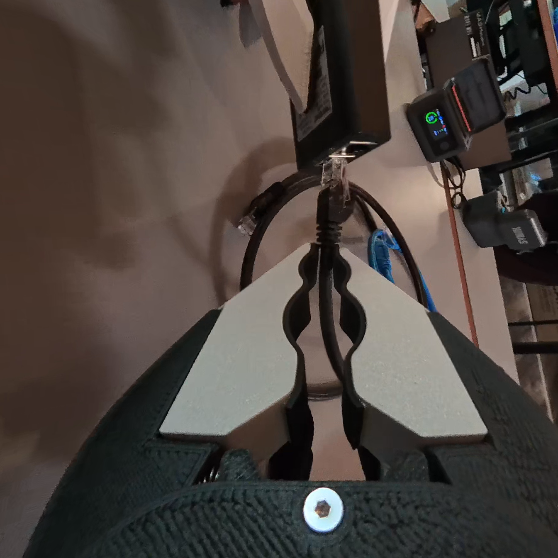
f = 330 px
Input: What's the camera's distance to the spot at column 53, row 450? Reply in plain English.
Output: I'd say 135 millimetres.
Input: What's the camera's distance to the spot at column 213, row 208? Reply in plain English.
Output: I'd say 194 millimetres.
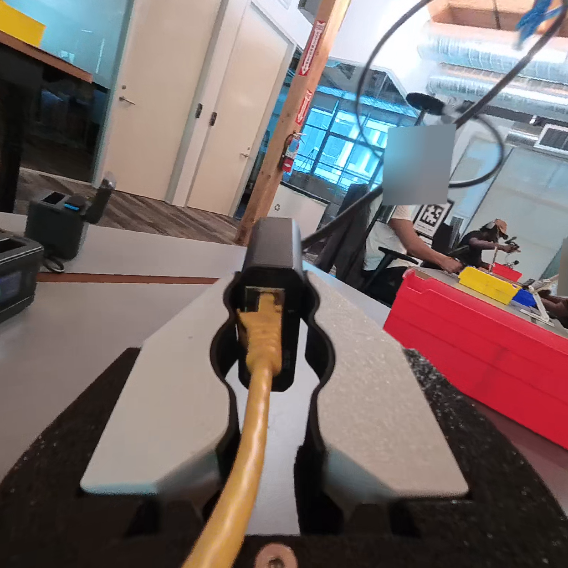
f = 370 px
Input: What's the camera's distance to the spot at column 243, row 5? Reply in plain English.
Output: I'd say 4295 millimetres.
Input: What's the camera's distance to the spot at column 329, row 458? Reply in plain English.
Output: I'd say 68 millimetres.
